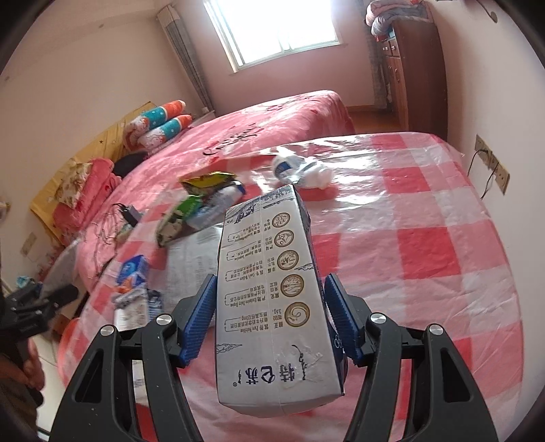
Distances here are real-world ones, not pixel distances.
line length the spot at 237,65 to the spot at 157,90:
44 inches
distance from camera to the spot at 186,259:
9 inches
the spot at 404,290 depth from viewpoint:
5 inches
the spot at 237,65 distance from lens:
85 inches
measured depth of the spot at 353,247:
7 inches
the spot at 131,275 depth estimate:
9 inches
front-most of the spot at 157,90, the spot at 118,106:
The spot at 118,106
